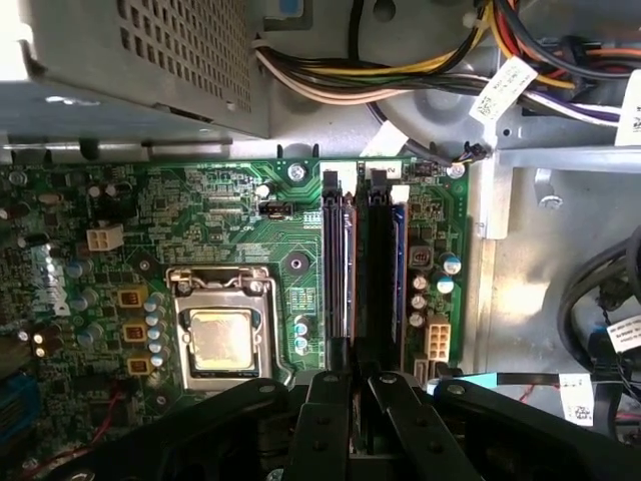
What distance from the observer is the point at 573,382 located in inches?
7.38

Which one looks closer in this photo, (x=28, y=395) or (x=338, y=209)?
(x=338, y=209)

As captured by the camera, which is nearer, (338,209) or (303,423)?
(303,423)

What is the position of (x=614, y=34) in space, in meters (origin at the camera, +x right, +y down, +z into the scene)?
(0.118, -0.085, 0.158)

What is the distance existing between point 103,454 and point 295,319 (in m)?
0.122

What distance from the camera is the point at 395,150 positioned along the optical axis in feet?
0.590

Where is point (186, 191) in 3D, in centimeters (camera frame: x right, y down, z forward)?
(-6.3, -2.5, 18.6)

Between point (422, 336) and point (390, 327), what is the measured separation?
0.074 ft

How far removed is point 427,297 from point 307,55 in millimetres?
125

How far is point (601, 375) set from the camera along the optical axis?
7.25 inches

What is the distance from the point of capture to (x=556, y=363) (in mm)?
216

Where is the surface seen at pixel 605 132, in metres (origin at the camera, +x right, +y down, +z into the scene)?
(0.128, -0.051, 0.177)

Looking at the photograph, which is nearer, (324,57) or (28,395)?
(324,57)

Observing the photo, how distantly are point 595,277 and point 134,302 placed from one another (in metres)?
0.227

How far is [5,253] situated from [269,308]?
13.6 cm

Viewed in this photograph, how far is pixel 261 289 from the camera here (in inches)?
7.60

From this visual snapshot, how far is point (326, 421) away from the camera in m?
0.091

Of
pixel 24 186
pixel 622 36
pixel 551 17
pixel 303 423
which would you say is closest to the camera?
pixel 303 423

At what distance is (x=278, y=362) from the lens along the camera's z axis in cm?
20.1

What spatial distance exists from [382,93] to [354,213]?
0.182ft

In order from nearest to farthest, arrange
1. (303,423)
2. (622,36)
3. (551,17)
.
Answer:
(303,423)
(551,17)
(622,36)

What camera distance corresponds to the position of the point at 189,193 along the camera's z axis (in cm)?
18.6

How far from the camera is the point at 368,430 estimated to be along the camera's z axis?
0.393ft
